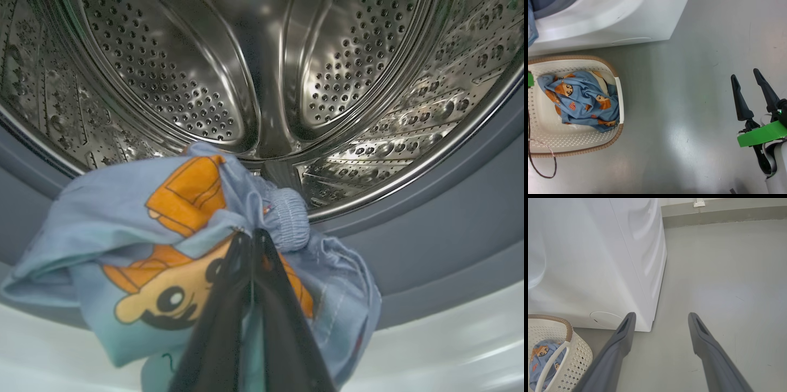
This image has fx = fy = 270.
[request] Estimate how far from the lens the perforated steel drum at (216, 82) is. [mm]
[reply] 418 millimeters.
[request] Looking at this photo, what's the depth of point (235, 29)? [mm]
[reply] 362 millimeters.
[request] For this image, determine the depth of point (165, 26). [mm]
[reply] 373 millimeters.
